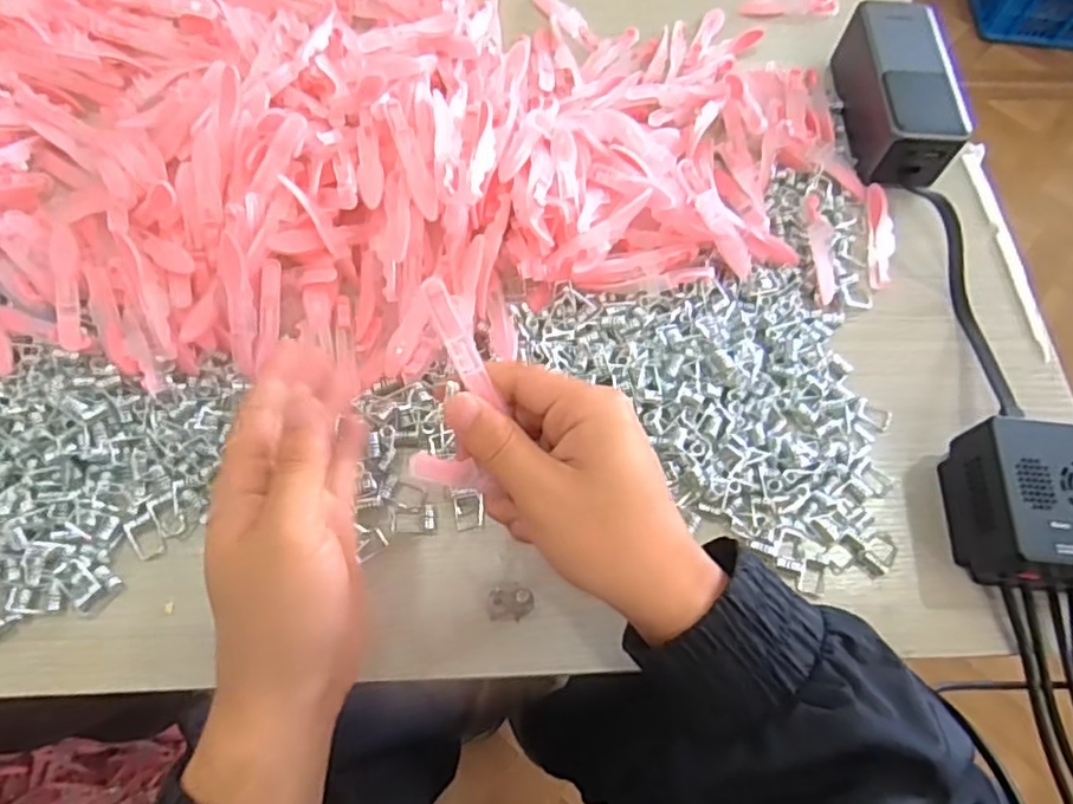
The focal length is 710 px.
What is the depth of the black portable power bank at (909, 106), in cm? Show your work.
Edge pixels: (877, 1), (923, 188)
Real span ≈ 13.5 cm
Apparent span = √((923 − 877)² + (188 − 1)²) = 193 px
Distance from the camera = focal length × real span / apparent span = 710 × 13.5 / 193 = 49.7 cm
